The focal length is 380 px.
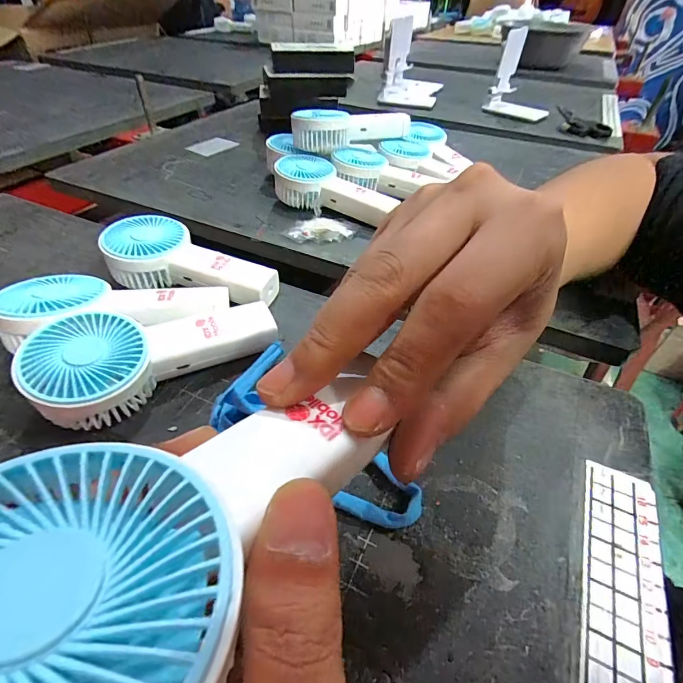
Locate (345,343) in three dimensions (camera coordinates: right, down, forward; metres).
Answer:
(0.001, 0.001, 0.112)

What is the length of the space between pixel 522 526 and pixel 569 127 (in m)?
0.694

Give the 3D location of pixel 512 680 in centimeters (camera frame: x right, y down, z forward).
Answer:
(6.5, 12.9, 14.5)

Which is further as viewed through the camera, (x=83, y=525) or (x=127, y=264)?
(x=127, y=264)

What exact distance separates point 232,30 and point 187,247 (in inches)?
62.48

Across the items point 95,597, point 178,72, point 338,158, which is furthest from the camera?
point 178,72

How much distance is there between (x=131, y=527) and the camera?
74 mm

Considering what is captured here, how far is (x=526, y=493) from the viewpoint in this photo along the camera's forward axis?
19.7 centimetres

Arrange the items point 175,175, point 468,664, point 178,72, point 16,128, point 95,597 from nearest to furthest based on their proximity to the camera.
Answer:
point 95,597 → point 468,664 → point 175,175 → point 16,128 → point 178,72

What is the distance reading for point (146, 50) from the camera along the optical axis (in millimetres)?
1177

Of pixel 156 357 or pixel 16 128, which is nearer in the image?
pixel 156 357

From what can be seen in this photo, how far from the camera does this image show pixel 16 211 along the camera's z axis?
0.399 metres

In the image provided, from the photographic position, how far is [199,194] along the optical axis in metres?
0.437

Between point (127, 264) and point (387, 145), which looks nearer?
point (127, 264)

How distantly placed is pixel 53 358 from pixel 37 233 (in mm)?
246

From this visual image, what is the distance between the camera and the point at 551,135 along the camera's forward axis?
2.057 ft

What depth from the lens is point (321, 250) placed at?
1.171 ft

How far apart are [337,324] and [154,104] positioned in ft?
3.004

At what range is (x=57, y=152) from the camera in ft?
1.839

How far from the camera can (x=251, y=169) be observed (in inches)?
19.14

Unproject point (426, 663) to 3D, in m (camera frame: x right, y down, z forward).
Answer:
(0.033, 0.126, 0.148)

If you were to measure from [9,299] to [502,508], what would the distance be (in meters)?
0.305

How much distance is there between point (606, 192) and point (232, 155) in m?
0.451
